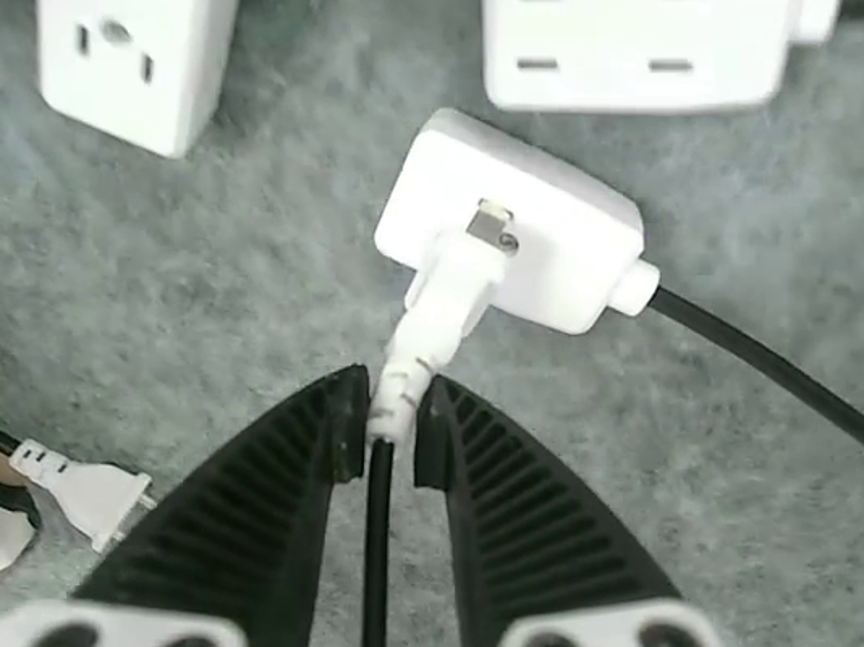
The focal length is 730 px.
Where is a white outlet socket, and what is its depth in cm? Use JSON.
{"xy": [518, 233], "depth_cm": 15.3}
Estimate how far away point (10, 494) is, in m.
0.237
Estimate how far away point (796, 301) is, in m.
0.169
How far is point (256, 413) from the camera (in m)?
0.213
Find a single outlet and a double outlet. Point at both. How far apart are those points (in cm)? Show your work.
Single outlet: pixel (136, 15), depth ≈ 13.5 cm
Double outlet: pixel (648, 8), depth ≈ 13.1 cm
Gap across the image ≈ 9.3 cm
Depth gap = 13.5 − 13.1 = 0.4 cm
Straight-line distance = √(gap across the image² + depth gap²) = √(9.3² + 0.4²) = 9.3 cm
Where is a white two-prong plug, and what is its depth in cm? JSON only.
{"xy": [437, 316], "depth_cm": 13.3}
